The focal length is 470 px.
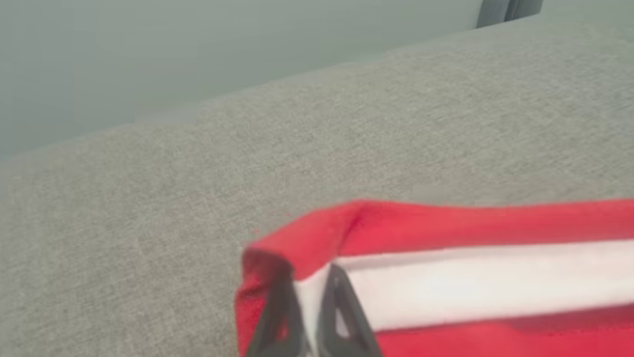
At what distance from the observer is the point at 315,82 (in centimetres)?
22.0

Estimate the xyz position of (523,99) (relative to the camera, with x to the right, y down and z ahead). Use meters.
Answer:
(0.090, -0.034, 0.211)

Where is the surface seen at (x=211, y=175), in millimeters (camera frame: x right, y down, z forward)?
(-38, -1, 174)

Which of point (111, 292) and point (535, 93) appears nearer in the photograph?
point (111, 292)

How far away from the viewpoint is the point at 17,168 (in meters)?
0.18

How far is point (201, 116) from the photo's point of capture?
202 mm

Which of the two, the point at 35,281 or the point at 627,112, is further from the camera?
the point at 627,112

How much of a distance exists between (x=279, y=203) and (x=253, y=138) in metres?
0.04

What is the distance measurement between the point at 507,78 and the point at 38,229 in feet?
0.66

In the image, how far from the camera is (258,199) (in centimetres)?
16.4

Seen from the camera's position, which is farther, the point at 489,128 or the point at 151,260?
the point at 489,128

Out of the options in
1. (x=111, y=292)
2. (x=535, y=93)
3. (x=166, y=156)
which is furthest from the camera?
(x=535, y=93)

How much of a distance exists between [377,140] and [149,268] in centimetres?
9.8

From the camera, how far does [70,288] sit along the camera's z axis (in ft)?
0.45

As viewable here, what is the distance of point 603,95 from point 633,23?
8.9 centimetres

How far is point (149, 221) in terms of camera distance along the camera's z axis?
157 millimetres

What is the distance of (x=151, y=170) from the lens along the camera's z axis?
6.94 inches

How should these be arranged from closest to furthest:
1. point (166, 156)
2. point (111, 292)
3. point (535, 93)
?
point (111, 292) → point (166, 156) → point (535, 93)

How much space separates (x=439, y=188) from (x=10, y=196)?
0.15 metres

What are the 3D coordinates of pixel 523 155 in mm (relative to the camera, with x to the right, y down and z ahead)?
(79, -8, 182)

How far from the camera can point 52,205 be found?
0.533 feet

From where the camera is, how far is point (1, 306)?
13.2 cm

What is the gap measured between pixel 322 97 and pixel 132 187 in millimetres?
89
